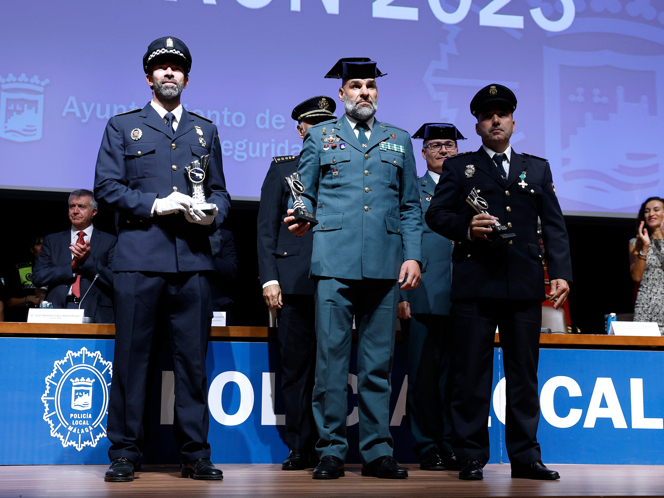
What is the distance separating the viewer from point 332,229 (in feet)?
8.92

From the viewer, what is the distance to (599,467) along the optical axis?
10.8ft

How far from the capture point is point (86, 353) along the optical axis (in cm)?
322

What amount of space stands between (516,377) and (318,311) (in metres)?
0.86

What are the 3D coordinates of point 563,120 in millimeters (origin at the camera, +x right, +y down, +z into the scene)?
(1806, -1001, 5237)

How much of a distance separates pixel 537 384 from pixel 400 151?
1158 mm

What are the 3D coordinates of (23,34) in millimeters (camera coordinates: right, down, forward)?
(-2183, -1520, 4809)

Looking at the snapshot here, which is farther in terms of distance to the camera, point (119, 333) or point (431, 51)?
point (431, 51)

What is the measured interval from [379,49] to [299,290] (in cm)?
271

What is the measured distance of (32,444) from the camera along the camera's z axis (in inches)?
123

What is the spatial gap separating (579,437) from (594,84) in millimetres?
3017

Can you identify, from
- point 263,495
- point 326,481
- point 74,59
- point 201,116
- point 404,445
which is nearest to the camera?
point 263,495

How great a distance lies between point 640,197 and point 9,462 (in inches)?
183

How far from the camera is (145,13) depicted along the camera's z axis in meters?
4.91

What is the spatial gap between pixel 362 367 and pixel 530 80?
3424mm

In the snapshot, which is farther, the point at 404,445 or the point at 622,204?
the point at 622,204

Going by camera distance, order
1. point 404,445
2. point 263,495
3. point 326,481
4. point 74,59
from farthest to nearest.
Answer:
1. point 74,59
2. point 404,445
3. point 326,481
4. point 263,495

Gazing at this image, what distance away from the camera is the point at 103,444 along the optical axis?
317 cm

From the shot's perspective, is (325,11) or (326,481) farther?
(325,11)

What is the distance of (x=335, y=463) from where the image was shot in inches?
101

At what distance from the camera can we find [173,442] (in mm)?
3265

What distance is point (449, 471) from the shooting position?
2.96m

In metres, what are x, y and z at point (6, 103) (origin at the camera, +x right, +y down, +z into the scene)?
(-2.27, -1.01, 4.75)
